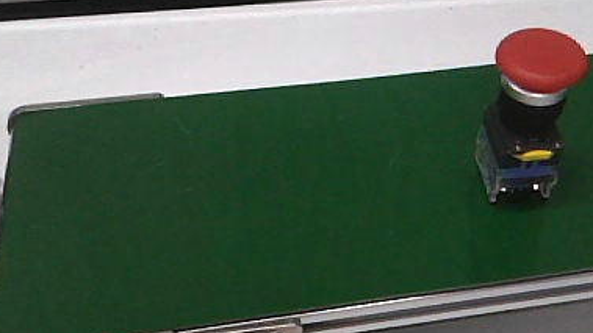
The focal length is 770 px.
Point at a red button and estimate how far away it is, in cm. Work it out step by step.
Pixel: (542, 60)
Opposite edges: (496, 60), (587, 60)
Apparent size = 587 - 496 = 91 px
True size ≈ 3.6 cm
Distance = focal length * true size / apparent size = 770 * 3.6 / 91 = 30.5 cm
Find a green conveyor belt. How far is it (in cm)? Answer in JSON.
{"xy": [193, 211], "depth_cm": 36.1}
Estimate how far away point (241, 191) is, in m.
0.370
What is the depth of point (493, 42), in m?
0.562
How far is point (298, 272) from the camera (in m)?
0.339
